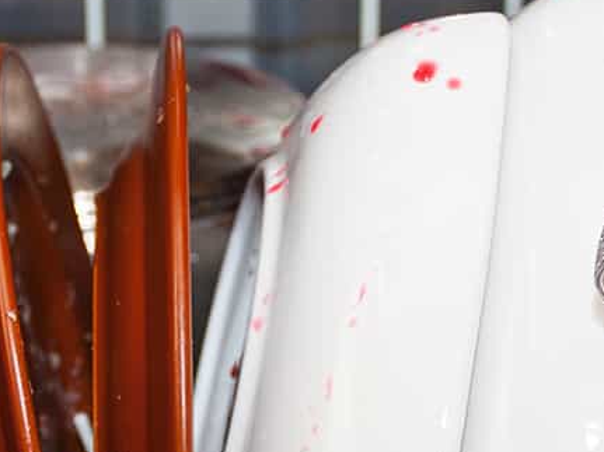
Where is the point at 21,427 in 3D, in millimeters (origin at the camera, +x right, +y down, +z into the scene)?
(-89, 64, 507)

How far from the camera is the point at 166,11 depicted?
1203mm

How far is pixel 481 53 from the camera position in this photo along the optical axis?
0.52 meters

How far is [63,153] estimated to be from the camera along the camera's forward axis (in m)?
0.89

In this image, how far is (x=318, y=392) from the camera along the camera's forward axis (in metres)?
0.50

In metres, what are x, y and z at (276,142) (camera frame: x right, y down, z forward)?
(-0.01, -0.04, 0.86)

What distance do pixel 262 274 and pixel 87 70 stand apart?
49cm

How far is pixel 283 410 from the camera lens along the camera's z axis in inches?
20.2

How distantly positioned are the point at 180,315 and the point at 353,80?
0.11 m

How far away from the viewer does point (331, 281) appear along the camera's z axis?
51 centimetres

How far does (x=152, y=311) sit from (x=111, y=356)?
1.2 inches

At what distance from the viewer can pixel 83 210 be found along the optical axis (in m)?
0.84

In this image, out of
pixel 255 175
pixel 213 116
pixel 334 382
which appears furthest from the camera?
pixel 213 116

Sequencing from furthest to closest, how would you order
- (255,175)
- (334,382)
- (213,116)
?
(213,116)
(255,175)
(334,382)

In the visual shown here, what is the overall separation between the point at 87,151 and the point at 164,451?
407 millimetres

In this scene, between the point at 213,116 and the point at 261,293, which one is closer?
the point at 261,293

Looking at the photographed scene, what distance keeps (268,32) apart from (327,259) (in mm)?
712

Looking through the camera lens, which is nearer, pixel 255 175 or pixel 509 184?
pixel 509 184

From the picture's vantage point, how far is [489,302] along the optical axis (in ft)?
1.67

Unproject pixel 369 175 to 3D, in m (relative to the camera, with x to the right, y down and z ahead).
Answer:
(0.02, -0.02, 0.52)

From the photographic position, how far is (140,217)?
58cm

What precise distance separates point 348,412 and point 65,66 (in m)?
0.57
